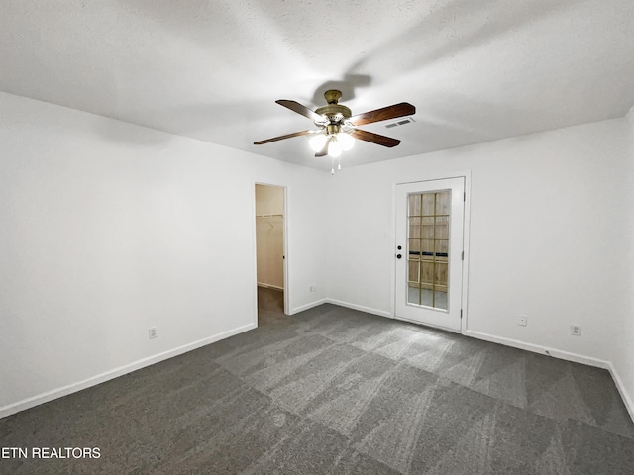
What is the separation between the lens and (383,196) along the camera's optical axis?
416cm

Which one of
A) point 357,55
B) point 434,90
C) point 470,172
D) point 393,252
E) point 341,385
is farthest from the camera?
point 393,252

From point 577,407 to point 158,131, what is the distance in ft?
14.5

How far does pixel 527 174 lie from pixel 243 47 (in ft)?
10.2

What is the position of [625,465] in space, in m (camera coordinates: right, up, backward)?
(1.81, -1.34, -1.60)

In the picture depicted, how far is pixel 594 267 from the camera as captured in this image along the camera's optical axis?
267 cm

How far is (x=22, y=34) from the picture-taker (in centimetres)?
141

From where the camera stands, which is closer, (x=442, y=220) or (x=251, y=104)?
(x=251, y=104)

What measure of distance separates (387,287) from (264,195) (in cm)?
337

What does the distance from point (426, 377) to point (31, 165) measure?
377cm

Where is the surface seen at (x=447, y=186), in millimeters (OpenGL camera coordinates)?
(1691, 662, -3551)

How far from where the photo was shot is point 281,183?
13.4 ft

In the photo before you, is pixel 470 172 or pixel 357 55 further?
pixel 470 172

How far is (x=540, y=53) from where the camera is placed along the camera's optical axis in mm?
1571

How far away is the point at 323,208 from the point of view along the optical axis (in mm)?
4863

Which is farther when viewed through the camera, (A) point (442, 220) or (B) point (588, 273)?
(A) point (442, 220)

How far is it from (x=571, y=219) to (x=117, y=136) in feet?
14.7

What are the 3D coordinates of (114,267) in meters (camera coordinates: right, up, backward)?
(-1.89, -0.28, -2.56)

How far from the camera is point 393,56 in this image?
5.29 ft

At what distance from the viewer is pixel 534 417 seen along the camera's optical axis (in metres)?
2.00

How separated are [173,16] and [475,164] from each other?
3314 millimetres

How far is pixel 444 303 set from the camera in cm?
369

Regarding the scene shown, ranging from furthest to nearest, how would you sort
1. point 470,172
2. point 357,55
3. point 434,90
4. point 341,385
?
point 470,172
point 341,385
point 434,90
point 357,55
